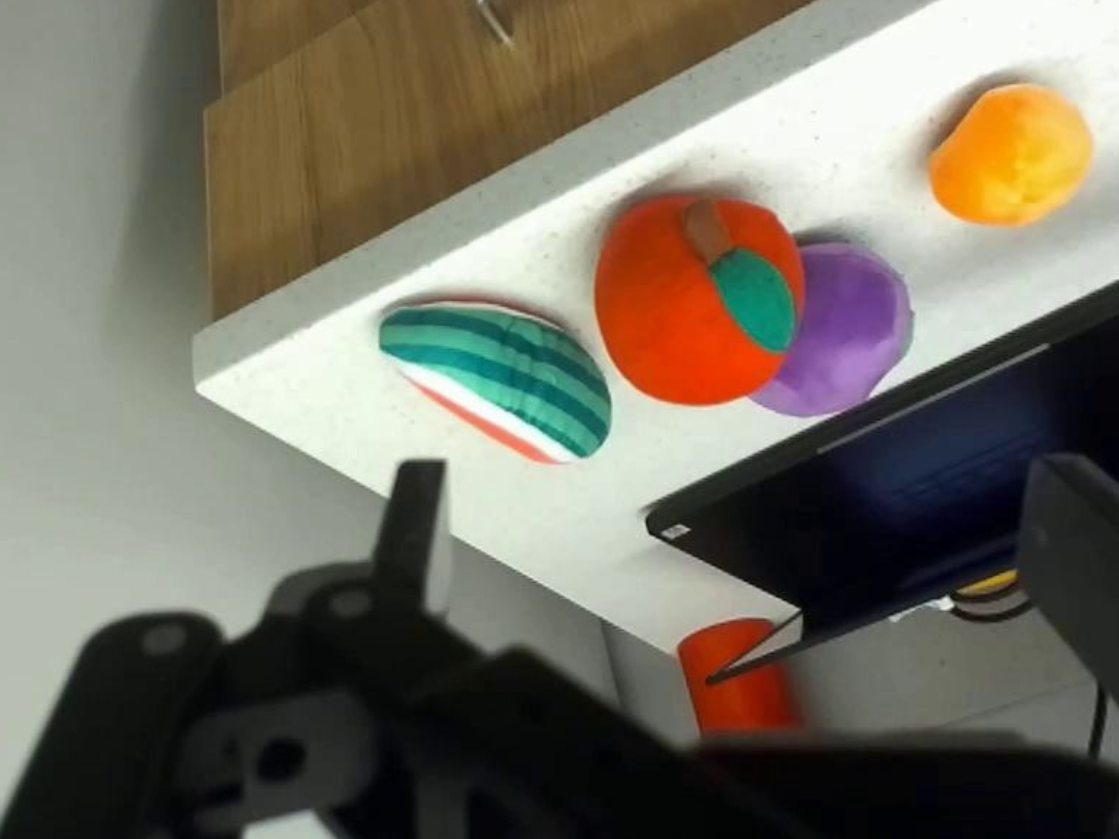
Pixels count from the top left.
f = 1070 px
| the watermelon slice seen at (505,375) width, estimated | 2.0 inches |
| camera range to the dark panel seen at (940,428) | 22.8 inches |
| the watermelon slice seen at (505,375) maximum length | 4.2 inches |
